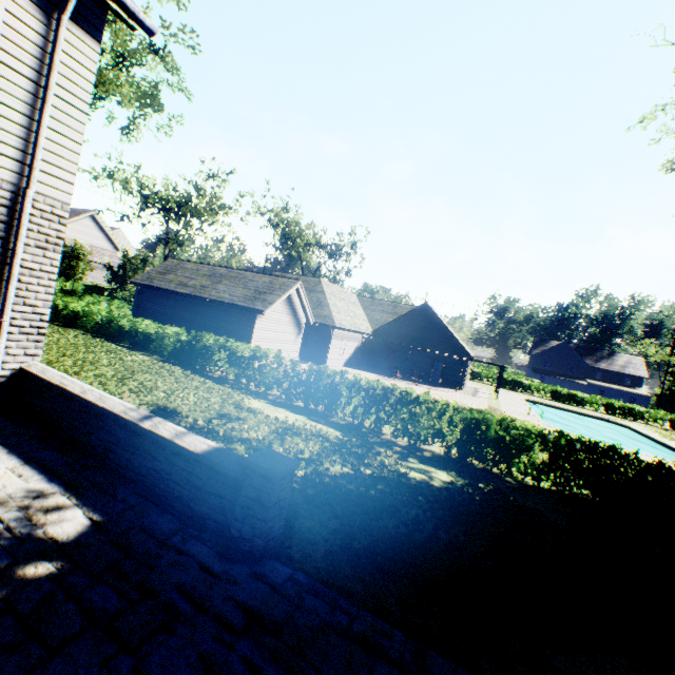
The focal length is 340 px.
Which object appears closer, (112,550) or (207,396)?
(112,550)

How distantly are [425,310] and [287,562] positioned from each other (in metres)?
32.8

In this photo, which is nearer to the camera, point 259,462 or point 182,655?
point 182,655

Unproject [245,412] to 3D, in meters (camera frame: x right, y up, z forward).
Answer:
(-2.63, -2.15, 9.62)

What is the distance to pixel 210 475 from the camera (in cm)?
377

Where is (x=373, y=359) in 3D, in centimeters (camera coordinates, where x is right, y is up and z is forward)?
(394, -234, 3650)

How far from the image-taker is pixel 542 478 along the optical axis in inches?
384

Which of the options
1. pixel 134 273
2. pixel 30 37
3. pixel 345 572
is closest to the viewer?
pixel 345 572

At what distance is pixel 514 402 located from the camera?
32.7 meters

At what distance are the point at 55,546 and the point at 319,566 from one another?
2.50 m

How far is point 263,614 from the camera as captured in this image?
286cm

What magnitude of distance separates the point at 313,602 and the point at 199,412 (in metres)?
6.24

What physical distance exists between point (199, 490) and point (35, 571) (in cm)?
141

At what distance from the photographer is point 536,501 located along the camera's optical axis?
9.23 meters

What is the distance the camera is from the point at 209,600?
2875mm

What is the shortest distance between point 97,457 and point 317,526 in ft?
10.3

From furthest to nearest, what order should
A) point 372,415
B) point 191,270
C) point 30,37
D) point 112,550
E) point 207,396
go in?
point 191,270, point 372,415, point 207,396, point 30,37, point 112,550

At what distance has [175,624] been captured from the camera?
102 inches

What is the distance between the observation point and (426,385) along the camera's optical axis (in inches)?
1207

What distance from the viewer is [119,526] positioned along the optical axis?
350 centimetres

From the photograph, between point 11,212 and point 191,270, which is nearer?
point 11,212

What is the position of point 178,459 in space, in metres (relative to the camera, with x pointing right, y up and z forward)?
(-1.87, -1.44, 3.98)

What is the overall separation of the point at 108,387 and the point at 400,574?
7046 millimetres
